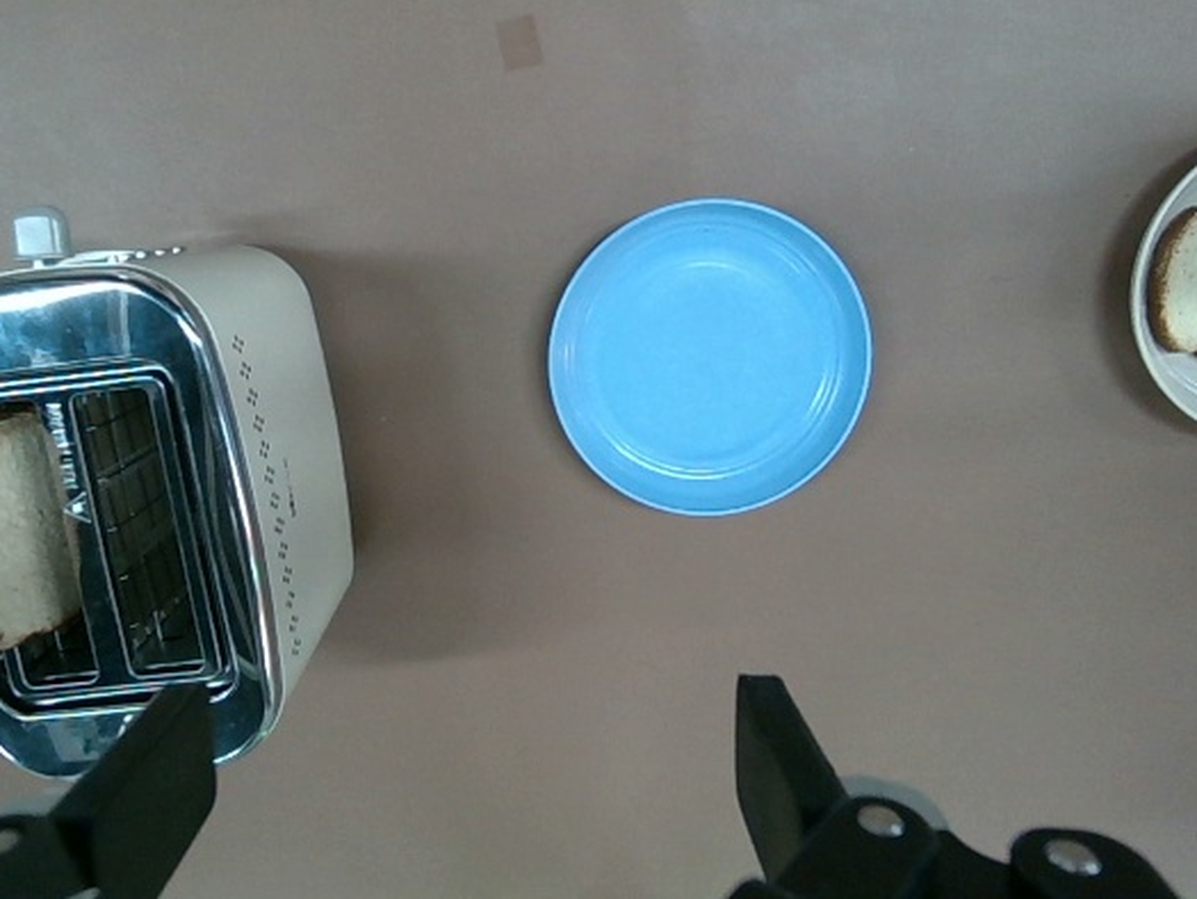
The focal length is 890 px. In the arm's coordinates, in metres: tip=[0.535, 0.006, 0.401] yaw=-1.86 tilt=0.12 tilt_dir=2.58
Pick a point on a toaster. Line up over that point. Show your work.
Toaster: at (172, 368)
Spot straight below the gripper: (539, 330)
Gap right in the picture ≈ -0.156 m
Gap up in the picture ≈ 0.017 m (measured parallel to the ground, though from here the point appears below the landing spot)
Picture right, in the arm's axes = (cos(yaw), sin(yaw)) = (cos(-1.86), sin(-1.86)) = (-0.285, -0.958)
Picture up, in the arm's axes = (-sin(yaw), cos(yaw)) = (0.958, -0.285)
Move = gap right × picture right + gap up × picture up = -0.156 × (-0.285, -0.958) + 0.017 × (0.958, -0.285) = (0.061, 0.145) m
New position = tip + move = (0.535, 0.006) + (0.061, 0.145) = (0.596, 0.151) m
Distance to move = √(0.061² + 0.145²) = 0.157 m
Already lined up (within 0.02 m)? 0.157 ≥ 0.02, so no
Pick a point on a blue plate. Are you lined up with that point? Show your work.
Blue plate: at (707, 341)
Spot straight below the gripper: (539, 330)
Gap right in the picture ≈ 0.105 m
Gap up in the picture ≈ -0.007 m
Picture right, in the arm's axes = (cos(yaw), sin(yaw)) = (cos(-1.86), sin(-1.86)) = (-0.285, -0.958)
Picture up, in the arm's axes = (-sin(yaw), cos(yaw)) = (0.958, -0.285)
Move = gap right × picture right + gap up × picture up = 0.105 × (-0.285, -0.958) + (-0.007) × (0.958, -0.285) = (-0.037, -0.099) m
New position = tip + move = (0.535, 0.006) + (-0.037, -0.099) = (0.498, -0.093) m
Distance to move = √((-0.037)² + (-0.099)²) = 0.106 m
Lined up (within 0.02 m)? 0.106 ≥ 0.02, so no
